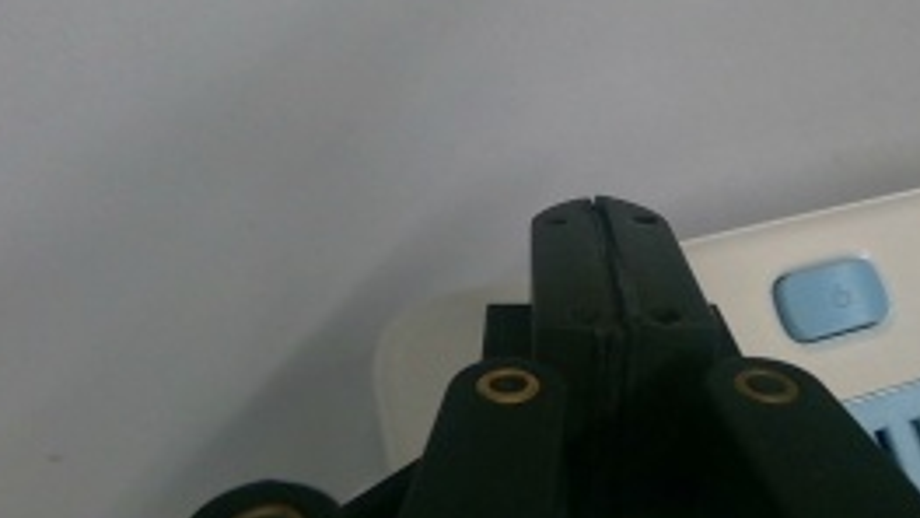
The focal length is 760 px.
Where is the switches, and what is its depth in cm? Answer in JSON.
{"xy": [830, 299], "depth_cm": 12.7}
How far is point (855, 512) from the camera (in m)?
0.053
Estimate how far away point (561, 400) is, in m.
0.069
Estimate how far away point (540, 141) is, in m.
0.162
